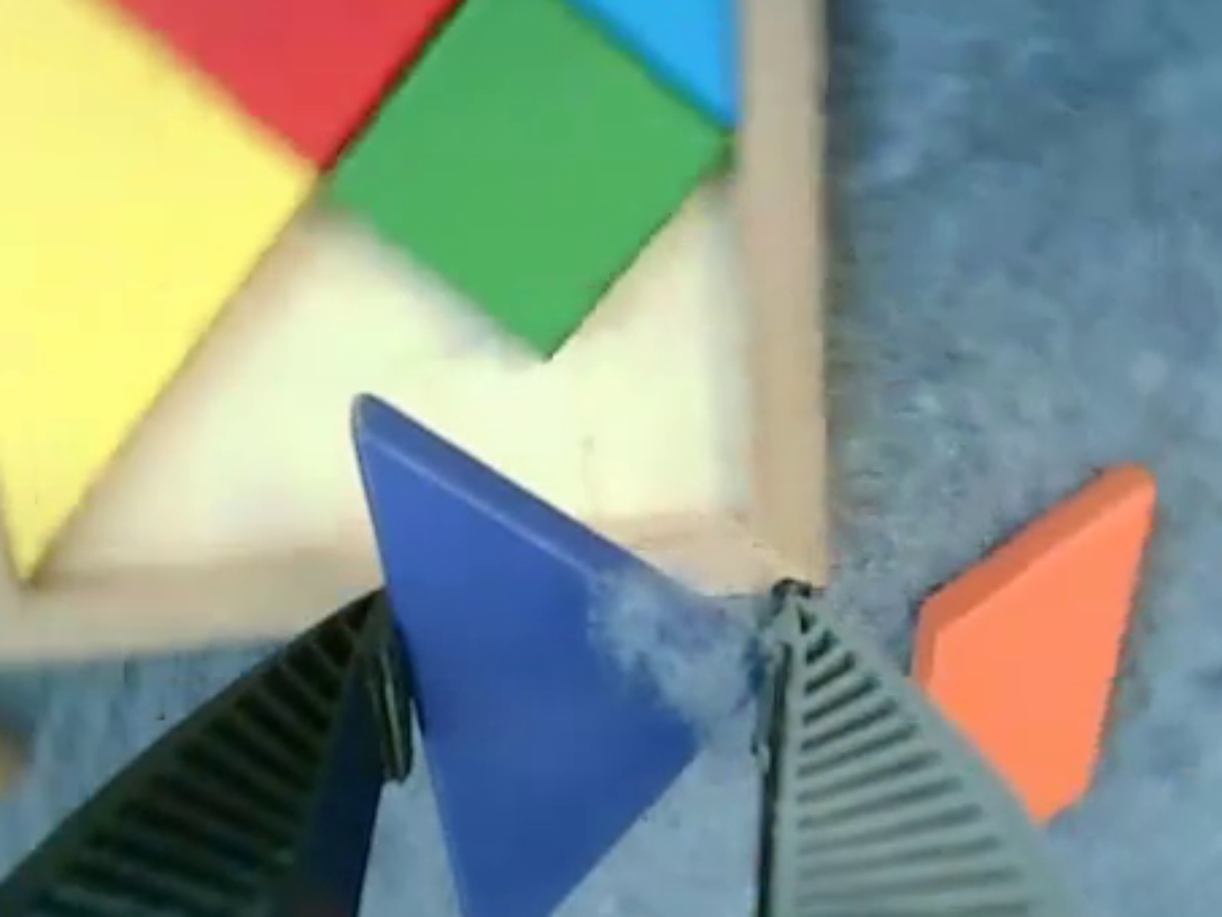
If the robot picked up the green wooden square, it would carry it to the square wooden tray located at <783, 133> by moving it to the right in the frame.
In image terms, the vertical direction the green wooden square must move to reach the dark blue wooden triangle is down.
Carrying the dark blue wooden triangle to the square wooden tray located at <783, 133> means a horizontal move to the right in the frame.
Sliding the square wooden tray located at <783, 133> over to the dark blue wooden triangle would move it in the image in this vertical direction: down.
